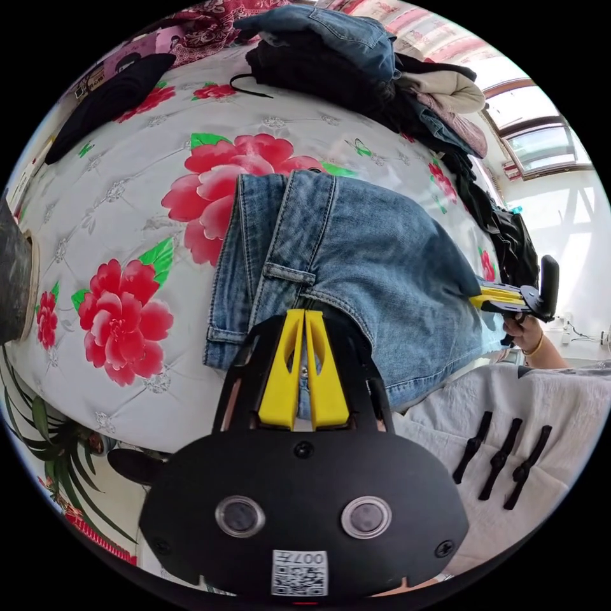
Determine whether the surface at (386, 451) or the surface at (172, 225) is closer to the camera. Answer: the surface at (386, 451)
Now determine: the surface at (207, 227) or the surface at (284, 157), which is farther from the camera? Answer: the surface at (284, 157)
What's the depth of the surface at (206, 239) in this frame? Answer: ~15.7cm
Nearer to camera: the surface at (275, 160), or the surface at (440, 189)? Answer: the surface at (275, 160)
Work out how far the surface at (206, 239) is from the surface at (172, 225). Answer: ~4.4cm
